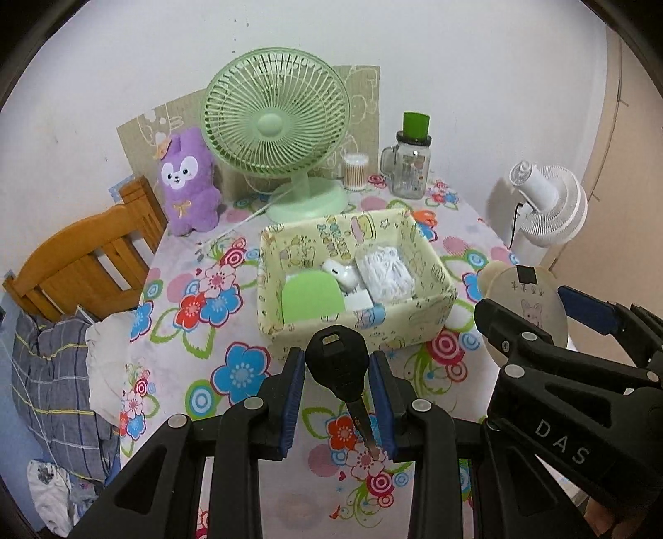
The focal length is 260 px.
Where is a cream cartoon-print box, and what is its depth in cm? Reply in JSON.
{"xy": [295, 248], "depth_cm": 33.9}
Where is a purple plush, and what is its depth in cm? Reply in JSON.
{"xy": [192, 195], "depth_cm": 42.8}
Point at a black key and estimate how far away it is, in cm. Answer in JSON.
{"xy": [337, 354], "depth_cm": 12.2}
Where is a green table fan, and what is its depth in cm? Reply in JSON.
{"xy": [274, 115], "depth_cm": 26.8}
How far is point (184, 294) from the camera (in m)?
0.383
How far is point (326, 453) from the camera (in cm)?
23.2
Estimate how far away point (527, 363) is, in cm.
7.2
